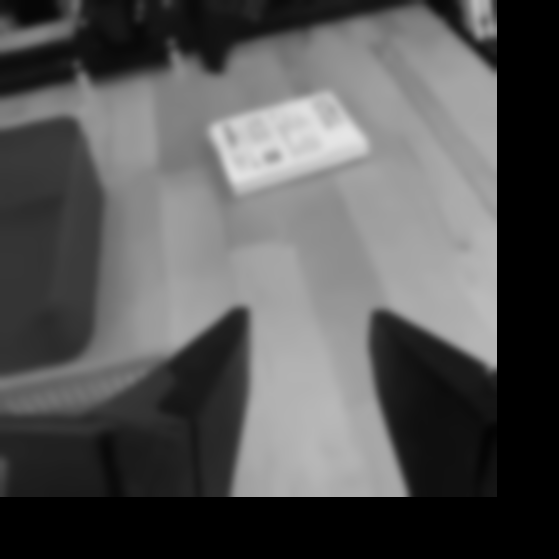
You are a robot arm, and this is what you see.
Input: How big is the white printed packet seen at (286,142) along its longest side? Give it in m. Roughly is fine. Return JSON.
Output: {"value_m": 0.12}
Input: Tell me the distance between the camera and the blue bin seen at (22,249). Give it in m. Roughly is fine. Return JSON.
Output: {"value_m": 0.36}
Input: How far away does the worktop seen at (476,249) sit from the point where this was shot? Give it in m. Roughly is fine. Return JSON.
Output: {"value_m": 0.30}
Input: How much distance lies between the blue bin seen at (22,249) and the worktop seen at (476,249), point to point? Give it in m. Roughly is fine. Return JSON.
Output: {"value_m": 0.34}
